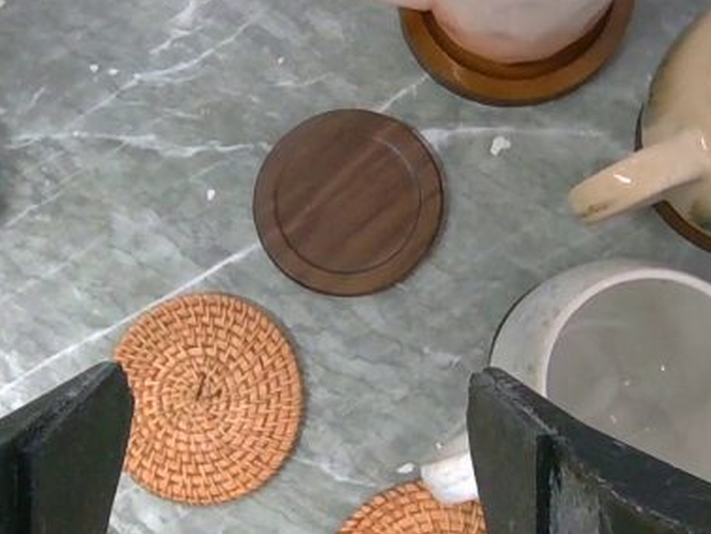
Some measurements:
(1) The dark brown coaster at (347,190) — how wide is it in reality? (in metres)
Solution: 0.089 metres
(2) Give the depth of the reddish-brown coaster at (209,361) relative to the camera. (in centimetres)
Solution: 35.0 centimetres
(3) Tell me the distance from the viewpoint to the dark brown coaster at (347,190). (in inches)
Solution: 13.8 inches
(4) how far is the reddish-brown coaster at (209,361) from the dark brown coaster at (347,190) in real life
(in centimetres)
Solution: 10.4 centimetres
